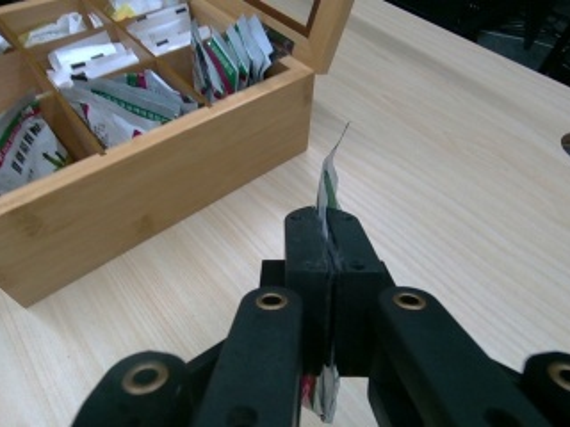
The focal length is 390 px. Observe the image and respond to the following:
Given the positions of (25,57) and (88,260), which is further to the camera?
(25,57)

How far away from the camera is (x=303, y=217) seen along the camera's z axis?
0.11m

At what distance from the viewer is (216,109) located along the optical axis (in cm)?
24.0

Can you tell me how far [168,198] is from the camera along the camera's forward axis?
0.835 ft

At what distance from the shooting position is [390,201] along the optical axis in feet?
0.97

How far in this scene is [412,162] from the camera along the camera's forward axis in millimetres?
325

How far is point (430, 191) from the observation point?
1.003ft

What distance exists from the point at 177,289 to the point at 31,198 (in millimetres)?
96

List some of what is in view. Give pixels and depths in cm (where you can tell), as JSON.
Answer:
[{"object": "tea bag", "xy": [330, 182]}, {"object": "box", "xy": [130, 201], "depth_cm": 23.4}]

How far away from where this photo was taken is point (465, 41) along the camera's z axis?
46.2 cm

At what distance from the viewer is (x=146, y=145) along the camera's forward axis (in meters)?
0.22

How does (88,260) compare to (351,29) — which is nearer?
(88,260)

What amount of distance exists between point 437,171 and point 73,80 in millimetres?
274

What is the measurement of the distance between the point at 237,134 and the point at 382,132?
0.15 metres

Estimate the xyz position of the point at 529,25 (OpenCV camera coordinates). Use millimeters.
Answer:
(998, -767, 1566)

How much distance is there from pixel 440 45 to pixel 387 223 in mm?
288

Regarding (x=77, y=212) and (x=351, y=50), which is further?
(x=351, y=50)

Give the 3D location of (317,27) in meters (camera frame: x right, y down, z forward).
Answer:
(0.023, -0.127, 0.264)
